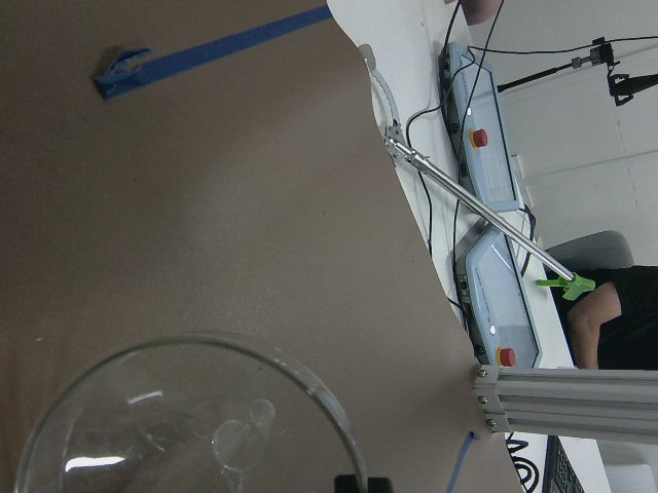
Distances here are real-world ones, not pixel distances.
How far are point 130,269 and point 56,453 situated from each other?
0.08 m

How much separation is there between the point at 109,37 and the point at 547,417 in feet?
1.51

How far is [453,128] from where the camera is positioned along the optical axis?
795mm

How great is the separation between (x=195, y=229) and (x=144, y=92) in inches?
2.78

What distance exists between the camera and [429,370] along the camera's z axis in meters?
0.42

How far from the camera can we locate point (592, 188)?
2.13 m

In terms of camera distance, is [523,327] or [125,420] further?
[523,327]

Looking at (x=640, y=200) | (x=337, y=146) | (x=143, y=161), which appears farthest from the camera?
(x=640, y=200)

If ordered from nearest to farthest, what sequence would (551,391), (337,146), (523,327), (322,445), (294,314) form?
(322,445) → (294,314) → (337,146) → (551,391) → (523,327)

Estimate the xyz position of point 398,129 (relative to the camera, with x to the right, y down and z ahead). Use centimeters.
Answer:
(9.1, -15.8, 63.1)

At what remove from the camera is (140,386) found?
20.4 centimetres

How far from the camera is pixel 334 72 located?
36.7 cm

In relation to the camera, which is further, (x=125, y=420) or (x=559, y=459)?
(x=559, y=459)

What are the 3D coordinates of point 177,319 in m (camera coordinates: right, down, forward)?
(-0.073, 0.034, 0.230)

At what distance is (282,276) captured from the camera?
291 millimetres

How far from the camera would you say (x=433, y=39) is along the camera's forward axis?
0.81 metres

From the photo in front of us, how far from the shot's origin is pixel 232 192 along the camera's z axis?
10.61 inches

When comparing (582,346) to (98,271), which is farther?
(582,346)

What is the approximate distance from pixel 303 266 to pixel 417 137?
46.1cm

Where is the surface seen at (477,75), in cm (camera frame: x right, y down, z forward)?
(24.2, -28.5, 78.3)

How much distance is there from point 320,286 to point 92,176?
0.523ft

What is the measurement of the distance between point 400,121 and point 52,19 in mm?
528

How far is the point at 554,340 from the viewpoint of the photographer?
112.5cm
